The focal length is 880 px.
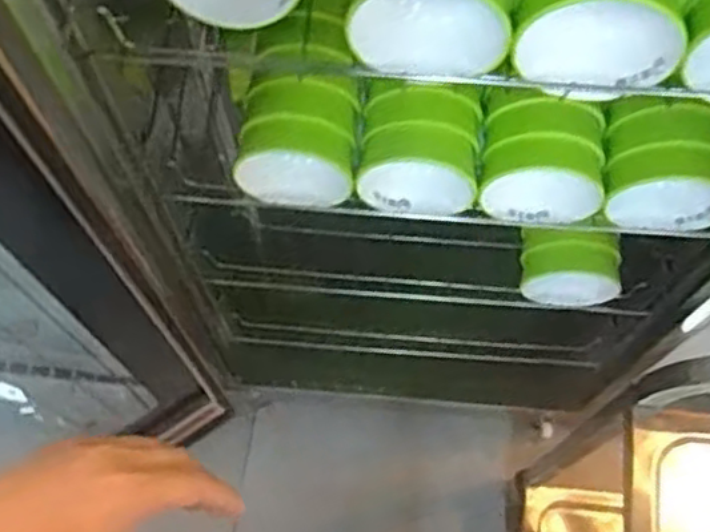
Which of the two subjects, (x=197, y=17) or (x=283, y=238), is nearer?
(x=197, y=17)

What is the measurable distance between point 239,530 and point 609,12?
1146 mm

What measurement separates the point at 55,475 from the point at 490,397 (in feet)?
3.63

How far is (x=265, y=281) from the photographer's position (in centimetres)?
108.1

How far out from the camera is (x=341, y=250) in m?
1.33

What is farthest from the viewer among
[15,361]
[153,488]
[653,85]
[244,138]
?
[15,361]

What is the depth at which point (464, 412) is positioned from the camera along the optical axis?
4.963 ft

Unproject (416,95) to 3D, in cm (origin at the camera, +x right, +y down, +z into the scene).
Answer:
(5.5, -15.4, 81.8)

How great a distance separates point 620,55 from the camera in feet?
2.13

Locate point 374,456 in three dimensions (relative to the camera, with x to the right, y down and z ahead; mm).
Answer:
(35, 336, 1532)

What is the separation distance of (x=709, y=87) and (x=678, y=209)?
214 mm

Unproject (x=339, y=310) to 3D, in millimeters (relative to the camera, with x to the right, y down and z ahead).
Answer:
(-24, 66, 1291)

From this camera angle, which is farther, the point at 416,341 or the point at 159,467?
the point at 416,341

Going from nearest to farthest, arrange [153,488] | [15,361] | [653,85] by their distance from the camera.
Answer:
1. [153,488]
2. [653,85]
3. [15,361]

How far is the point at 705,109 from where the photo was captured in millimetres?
799

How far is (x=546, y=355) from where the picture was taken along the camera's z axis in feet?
4.20

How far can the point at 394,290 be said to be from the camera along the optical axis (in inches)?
42.68

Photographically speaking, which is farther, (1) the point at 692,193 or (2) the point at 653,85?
(1) the point at 692,193

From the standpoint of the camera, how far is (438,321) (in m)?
1.29

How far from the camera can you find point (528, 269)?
1018mm

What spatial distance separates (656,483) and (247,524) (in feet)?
2.85

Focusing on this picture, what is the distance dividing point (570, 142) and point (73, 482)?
20.44 inches
